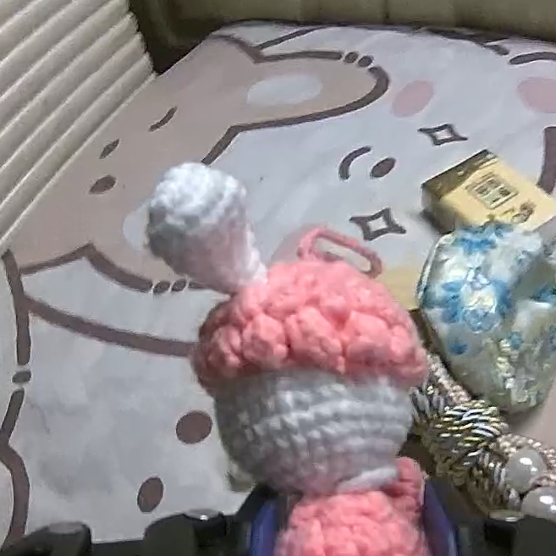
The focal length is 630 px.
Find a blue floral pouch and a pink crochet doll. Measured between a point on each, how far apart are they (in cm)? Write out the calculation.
Blue floral pouch: pixel (494, 294), depth ~ 28.3 cm
Pink crochet doll: pixel (311, 362), depth ~ 11.8 cm
Difference in the image plane ~ 7.4 cm
Depth difference = 28.3 - 11.8 = 16.5 cm
Straight-line distance = sqrt(difference in the image plane**2 + depth difference**2) = sqrt(7.4**2 + 16.5**2) = 18.1 cm
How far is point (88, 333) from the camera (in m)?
0.391
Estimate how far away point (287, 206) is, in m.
0.425
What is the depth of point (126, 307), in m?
0.397
